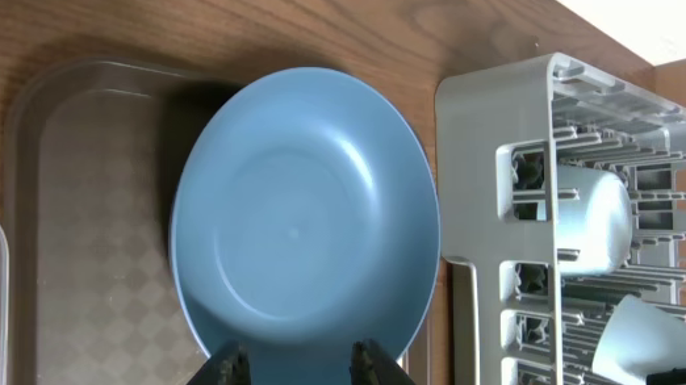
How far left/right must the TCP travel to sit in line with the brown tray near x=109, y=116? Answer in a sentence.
With respect to the gripper tips, the lateral displacement of the brown tray near x=109, y=116 is 10.3 centimetres to the left.

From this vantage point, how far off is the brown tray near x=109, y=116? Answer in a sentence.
The camera is separated from the brown tray near x=109, y=116 by 22.9 centimetres.

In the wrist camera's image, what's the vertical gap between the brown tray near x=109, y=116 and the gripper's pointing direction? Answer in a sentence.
Seen from the wrist camera, the brown tray near x=109, y=116 sits off the gripper axis vertically, at 1.7 centimetres up.

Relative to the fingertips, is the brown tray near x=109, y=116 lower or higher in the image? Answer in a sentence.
In the image, the brown tray near x=109, y=116 appears higher than the fingertips.

